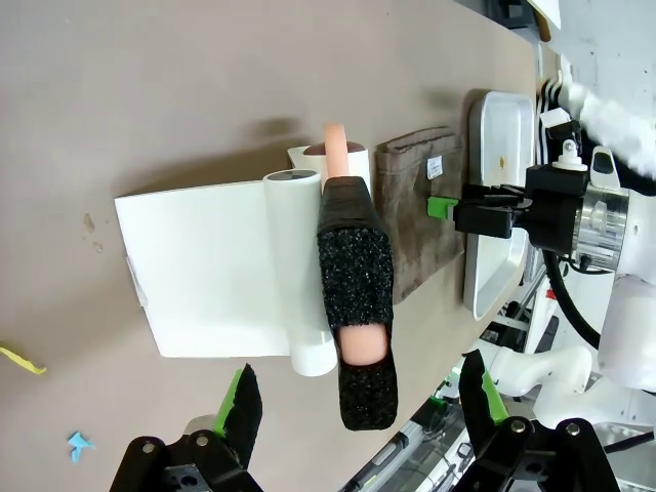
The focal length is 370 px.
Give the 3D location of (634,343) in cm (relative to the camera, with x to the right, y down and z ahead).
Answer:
(28.5, 8.5, 25.3)

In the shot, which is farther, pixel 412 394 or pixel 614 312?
pixel 412 394

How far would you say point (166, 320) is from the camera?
0.662 ft

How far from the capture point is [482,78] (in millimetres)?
469

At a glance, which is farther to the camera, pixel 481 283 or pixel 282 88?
pixel 481 283

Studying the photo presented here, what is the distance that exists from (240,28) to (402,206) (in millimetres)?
225

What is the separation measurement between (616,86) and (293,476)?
3342mm

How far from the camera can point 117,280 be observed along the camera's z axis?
0.19 m

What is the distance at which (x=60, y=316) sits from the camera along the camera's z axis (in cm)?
16.4

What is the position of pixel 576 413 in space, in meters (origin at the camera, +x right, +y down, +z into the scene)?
(0.552, 0.359, 0.641)

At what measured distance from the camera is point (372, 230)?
103mm

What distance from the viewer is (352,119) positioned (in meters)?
0.30

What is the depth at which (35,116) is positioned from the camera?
133 millimetres

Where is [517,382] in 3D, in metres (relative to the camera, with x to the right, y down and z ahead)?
(0.445, 0.308, 0.761)

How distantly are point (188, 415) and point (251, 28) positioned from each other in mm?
271

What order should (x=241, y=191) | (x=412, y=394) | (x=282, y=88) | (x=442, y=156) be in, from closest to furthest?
1. (x=241, y=191)
2. (x=282, y=88)
3. (x=442, y=156)
4. (x=412, y=394)

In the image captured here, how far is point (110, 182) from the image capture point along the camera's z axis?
17.2 centimetres

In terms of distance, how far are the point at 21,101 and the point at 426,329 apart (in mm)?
502

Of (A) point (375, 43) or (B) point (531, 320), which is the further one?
(B) point (531, 320)

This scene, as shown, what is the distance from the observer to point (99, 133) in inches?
6.37

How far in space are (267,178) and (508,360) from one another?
32.78 inches

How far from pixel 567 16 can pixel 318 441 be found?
3475 mm

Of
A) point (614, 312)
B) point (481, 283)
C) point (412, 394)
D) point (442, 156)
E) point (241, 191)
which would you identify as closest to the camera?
point (241, 191)
